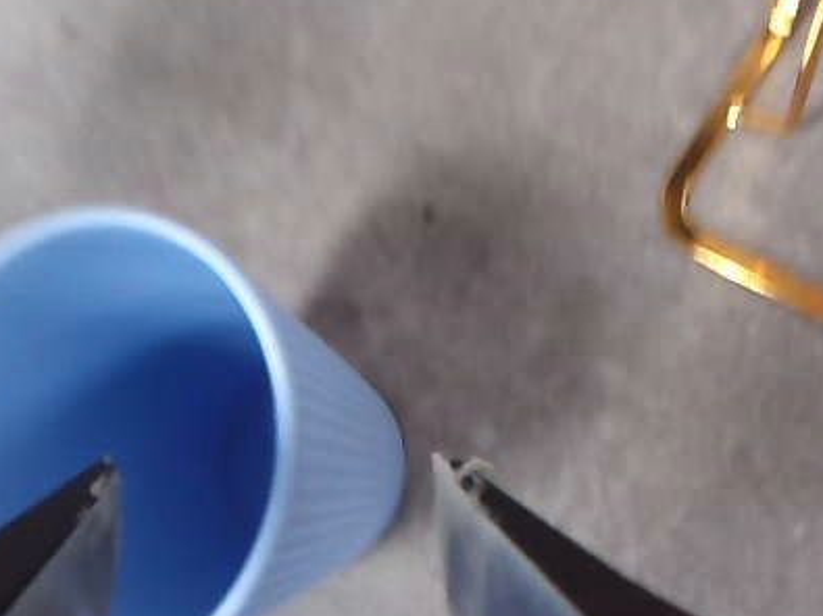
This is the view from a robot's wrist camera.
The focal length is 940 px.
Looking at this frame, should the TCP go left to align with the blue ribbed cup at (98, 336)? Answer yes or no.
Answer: Yes
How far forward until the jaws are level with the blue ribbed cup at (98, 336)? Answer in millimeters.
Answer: 78 mm in the pointing direction.
